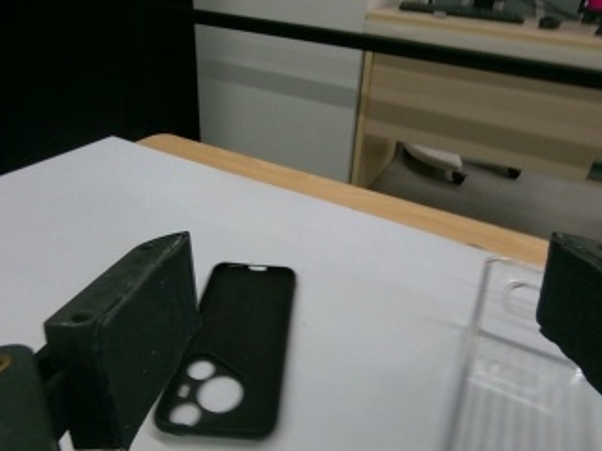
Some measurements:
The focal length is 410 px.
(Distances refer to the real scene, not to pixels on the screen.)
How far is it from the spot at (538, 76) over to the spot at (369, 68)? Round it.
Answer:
It's about 0.6 m.
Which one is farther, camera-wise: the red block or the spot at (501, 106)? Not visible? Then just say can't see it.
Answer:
can't see it
